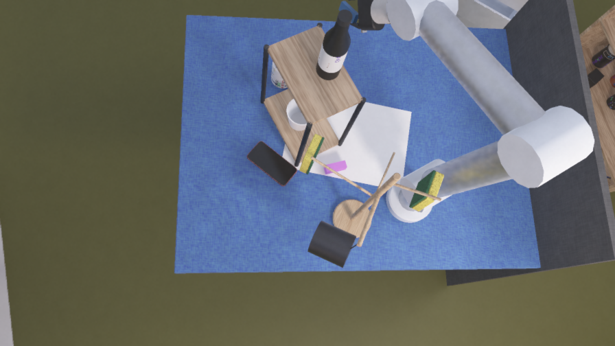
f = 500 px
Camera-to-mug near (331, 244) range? Its depth is about 1.23 metres.
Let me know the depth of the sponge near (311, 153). Roughly 1.18 metres from the viewpoint.
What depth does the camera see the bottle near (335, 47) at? 1.10 metres or so.
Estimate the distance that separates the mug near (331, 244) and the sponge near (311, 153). Roughly 0.23 metres in a straight line.
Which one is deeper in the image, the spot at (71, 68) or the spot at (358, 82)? The spot at (71, 68) is the more distant one.
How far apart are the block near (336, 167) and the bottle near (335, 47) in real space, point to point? ~0.48 metres
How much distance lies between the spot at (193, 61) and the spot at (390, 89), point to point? Somewhere around 0.63 metres.
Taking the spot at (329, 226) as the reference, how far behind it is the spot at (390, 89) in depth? Roughly 0.37 metres farther from the camera.
